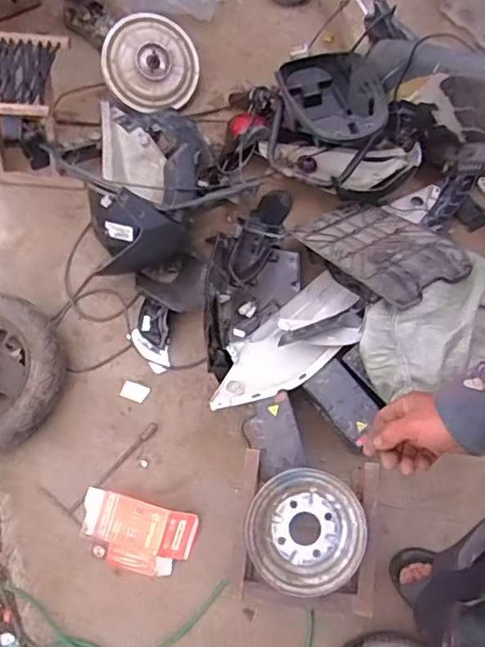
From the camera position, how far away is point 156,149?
1671mm

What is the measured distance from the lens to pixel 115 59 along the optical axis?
168.6 centimetres

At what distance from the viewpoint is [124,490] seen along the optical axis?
1405mm

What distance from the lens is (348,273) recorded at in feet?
4.33

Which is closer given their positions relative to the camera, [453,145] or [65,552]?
[65,552]

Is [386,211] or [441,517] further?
[386,211]

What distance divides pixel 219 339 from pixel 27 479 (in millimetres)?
559

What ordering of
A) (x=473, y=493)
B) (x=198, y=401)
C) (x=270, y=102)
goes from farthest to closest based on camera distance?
(x=270, y=102)
(x=198, y=401)
(x=473, y=493)

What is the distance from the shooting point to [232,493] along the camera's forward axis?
4.570ft

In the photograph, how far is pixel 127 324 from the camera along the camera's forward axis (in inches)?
59.03

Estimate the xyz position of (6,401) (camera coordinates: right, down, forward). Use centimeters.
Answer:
(-53.8, 17.8, 139.9)

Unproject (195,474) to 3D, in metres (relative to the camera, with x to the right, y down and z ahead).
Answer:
(-0.109, 0.354, 1.403)

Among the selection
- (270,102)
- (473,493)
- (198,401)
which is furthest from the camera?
(270,102)

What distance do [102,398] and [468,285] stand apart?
2.937ft

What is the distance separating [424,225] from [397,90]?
33.9 centimetres

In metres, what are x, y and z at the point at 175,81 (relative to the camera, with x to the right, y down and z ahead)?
(-0.192, -0.700, 1.719)

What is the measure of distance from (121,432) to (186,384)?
189 millimetres

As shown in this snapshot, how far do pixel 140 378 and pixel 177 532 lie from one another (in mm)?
371

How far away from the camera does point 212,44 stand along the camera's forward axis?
1.82 meters

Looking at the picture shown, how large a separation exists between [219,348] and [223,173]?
1.654 ft

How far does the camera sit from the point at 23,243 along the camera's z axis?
5.302 feet

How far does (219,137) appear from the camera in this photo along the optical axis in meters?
1.74

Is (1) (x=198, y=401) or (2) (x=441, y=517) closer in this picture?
(2) (x=441, y=517)
